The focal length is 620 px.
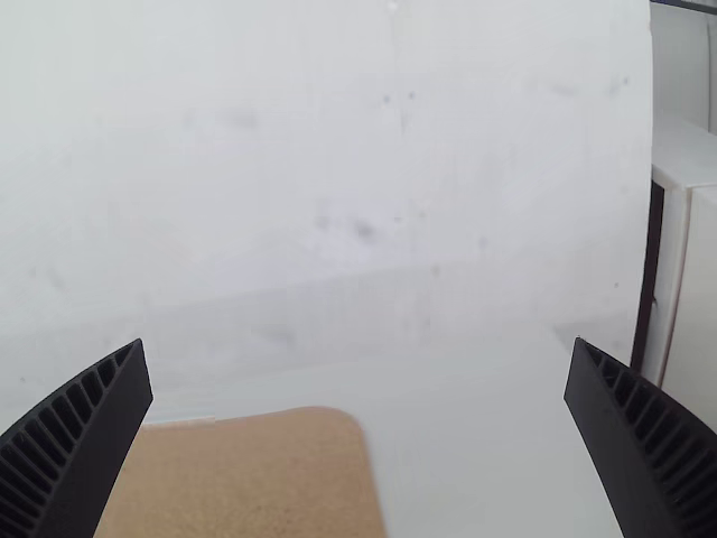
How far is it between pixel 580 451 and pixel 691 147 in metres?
0.74

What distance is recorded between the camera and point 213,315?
794mm

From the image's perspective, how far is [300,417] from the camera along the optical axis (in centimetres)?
46.7

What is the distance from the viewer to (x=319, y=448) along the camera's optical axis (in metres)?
0.43

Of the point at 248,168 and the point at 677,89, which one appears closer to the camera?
the point at 248,168

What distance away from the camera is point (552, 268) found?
2.668 feet

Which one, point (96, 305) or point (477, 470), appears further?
point (96, 305)

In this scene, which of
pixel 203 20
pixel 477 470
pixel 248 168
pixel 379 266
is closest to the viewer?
pixel 477 470

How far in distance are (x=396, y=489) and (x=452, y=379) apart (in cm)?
12.7

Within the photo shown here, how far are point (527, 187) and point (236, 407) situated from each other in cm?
46.1

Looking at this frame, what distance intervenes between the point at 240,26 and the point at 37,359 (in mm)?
564

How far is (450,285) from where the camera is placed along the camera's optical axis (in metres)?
0.81

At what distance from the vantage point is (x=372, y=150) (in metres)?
0.71

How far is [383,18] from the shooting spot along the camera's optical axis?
633 mm

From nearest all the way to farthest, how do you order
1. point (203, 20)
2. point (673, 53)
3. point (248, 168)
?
point (203, 20), point (248, 168), point (673, 53)

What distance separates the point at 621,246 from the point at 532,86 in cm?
27.4

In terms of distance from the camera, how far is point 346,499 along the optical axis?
38.4 centimetres

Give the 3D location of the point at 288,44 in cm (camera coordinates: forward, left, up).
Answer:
(63.7, 8.7, 26.5)

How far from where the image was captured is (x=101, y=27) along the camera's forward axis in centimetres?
59.5

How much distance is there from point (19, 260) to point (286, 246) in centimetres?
37.9

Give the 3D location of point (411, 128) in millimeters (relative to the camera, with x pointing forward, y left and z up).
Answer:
(700, -52, 179)

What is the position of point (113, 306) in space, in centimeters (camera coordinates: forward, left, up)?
(77.2, 34.2, -3.2)

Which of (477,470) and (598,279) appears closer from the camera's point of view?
(477,470)
